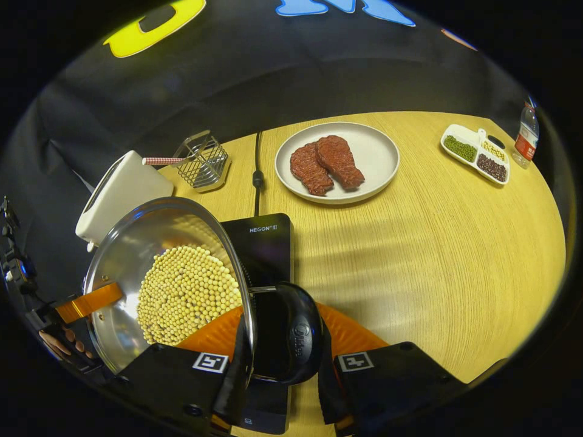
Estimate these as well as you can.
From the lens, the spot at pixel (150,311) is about 0.178 m away.
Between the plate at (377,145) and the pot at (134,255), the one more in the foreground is the pot.
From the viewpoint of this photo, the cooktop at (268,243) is 0.208 m away.
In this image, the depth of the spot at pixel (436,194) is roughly 0.234 m.
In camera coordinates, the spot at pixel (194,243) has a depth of 0.210 m.
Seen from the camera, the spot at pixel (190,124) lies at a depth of 0.425 m.
